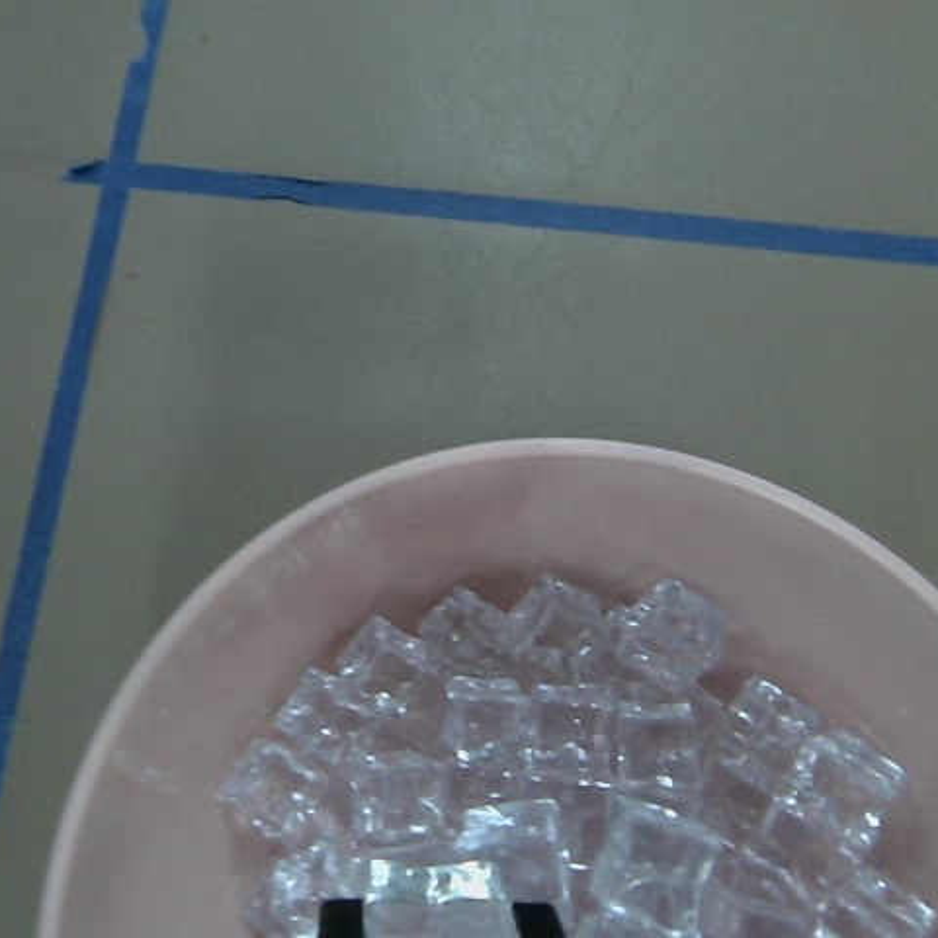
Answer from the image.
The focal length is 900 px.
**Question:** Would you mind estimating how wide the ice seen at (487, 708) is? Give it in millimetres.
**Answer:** around 21 mm

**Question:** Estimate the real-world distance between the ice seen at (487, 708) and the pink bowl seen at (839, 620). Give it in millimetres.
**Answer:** around 86 mm

